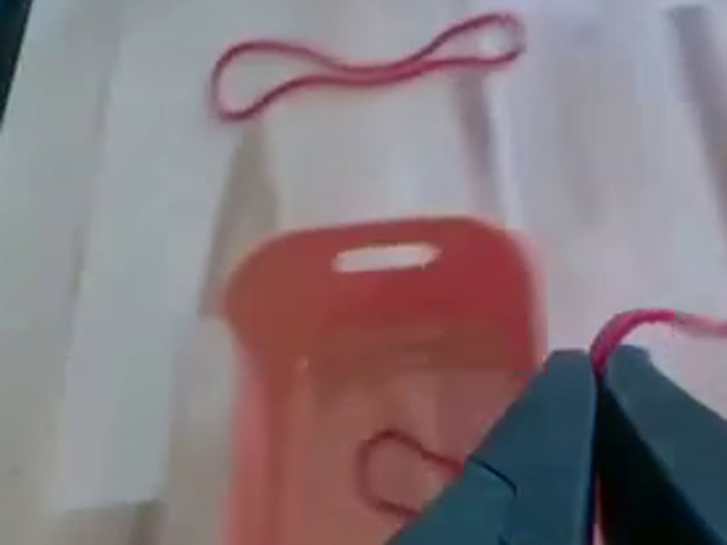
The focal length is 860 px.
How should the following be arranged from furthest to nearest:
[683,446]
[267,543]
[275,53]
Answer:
[275,53] > [267,543] > [683,446]

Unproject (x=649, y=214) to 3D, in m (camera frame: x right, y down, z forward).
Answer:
(0.115, -0.023, 0.330)

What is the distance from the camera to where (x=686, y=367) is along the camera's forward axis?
297mm

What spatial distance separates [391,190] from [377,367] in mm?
82

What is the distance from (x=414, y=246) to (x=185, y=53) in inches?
7.30

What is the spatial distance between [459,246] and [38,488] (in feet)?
0.577

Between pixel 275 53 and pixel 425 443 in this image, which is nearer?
pixel 425 443

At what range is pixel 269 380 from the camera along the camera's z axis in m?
0.310

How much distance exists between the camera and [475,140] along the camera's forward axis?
36.7 cm

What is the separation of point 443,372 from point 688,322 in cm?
9.3

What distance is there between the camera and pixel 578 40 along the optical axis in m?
0.382

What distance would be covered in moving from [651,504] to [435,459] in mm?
230

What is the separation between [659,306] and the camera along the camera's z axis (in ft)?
1.018

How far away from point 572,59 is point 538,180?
0.225ft

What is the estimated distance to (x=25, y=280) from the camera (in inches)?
15.05

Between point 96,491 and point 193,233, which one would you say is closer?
point 96,491

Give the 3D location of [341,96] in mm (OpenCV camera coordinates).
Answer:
(-9, -80, 395)

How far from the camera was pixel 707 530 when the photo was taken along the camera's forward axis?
60mm

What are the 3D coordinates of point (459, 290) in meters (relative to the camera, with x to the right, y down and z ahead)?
(0.035, 0.007, 0.307)

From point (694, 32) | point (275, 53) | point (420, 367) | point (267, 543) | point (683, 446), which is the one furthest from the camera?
point (275, 53)

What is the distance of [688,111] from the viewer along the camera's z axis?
35.0 cm

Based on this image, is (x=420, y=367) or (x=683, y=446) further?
(x=420, y=367)

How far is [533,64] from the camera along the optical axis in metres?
0.380
